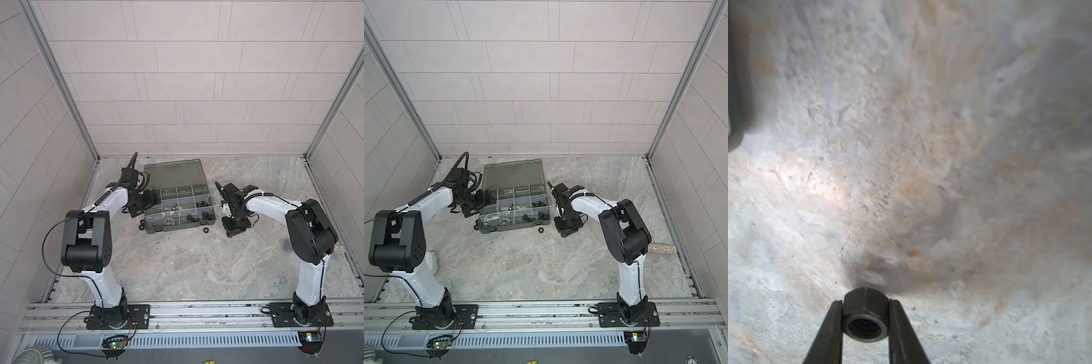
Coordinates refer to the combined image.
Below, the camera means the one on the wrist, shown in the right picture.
Query: From this vantage point, how far off is the spot at (946, 270)?
Result: about 93 mm
Query: What depth would a depth sensor at the camera report for the table at (994, 158)?
Result: about 73 mm
Query: Report the point-to-point distance between the spot at (942, 233) and the spot at (957, 105).
Result: about 44 mm
Query: What is the true 3D distance from the spot at (728, 350) to the nut at (866, 310)?
Result: about 155 mm
Query: Of the nut at (866, 310) and the spot at (728, 350), which lies nearer to the camera?
Result: the nut at (866, 310)
Query: Tell me how far into the scene the spot at (957, 105) sits, measured from the camera.
Result: about 66 mm
Query: Can you tell how far the spot at (931, 207) is from the camera?
Result: about 80 mm
Query: From where this photo was taken, how far away is the spot at (973, 189)?
Result: about 77 mm
